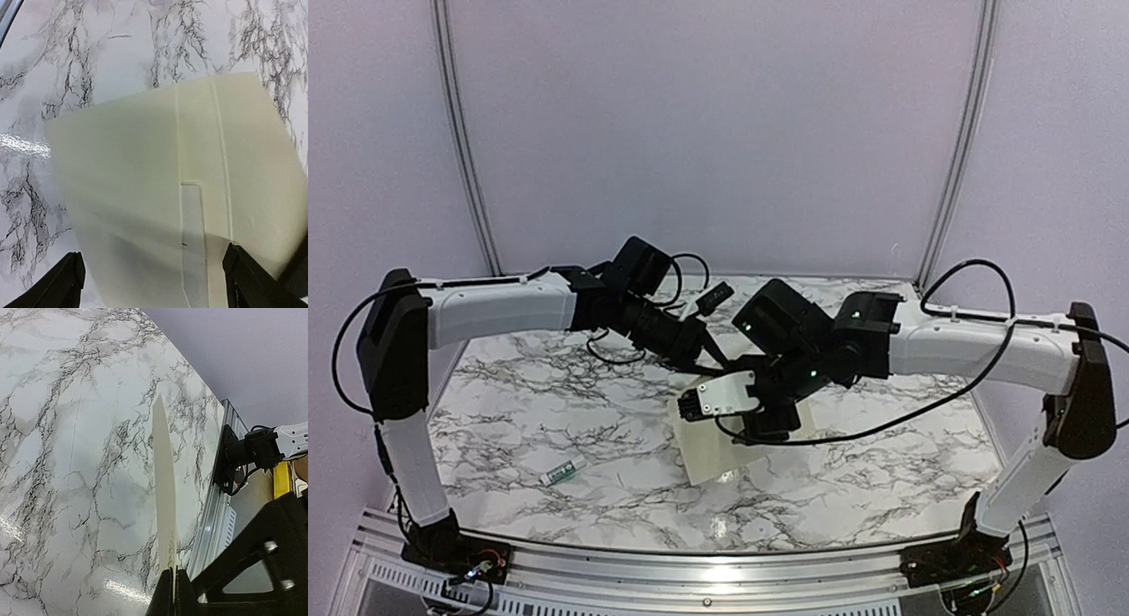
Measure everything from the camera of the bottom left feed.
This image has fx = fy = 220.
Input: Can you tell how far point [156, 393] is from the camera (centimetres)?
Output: 39.9 centimetres
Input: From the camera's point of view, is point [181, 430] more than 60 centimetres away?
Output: no
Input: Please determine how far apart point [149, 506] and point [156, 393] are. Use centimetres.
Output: 21.4 centimetres
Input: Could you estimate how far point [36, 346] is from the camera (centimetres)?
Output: 24.7 centimetres
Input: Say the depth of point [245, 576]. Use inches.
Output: 18.0 inches
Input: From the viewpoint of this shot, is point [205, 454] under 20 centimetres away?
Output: no
